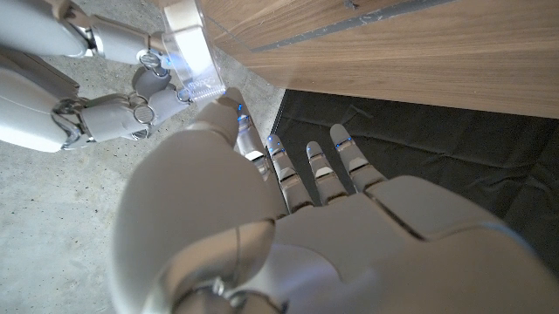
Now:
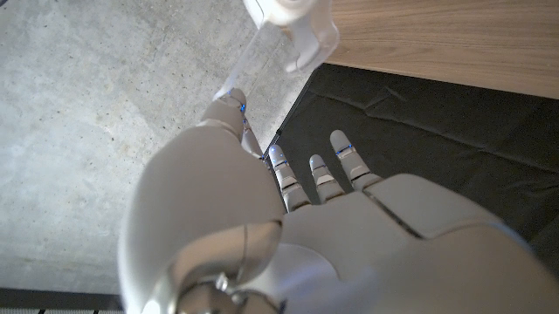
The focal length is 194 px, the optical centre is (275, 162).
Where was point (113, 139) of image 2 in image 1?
[96, 210]
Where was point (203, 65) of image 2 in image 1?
[177, 117]
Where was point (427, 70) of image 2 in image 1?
[384, 94]
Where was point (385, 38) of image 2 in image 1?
[344, 74]
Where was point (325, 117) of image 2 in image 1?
[304, 140]
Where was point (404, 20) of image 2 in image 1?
[357, 64]
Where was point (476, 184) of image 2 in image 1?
[445, 187]
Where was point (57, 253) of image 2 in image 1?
out of view
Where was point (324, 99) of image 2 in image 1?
[299, 123]
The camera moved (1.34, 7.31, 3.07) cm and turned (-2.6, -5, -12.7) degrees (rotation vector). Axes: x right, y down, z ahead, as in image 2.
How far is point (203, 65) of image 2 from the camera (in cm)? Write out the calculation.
In image 1: (177, 117)
Lens distortion: small, but non-square pixels can throw off triangulation
Estimated depth ≈ 76.6 cm
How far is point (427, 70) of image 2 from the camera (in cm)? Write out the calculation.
In image 1: (384, 94)
Lens distortion: small, but non-square pixels can throw off triangulation
Estimated depth ≈ 41.3 cm
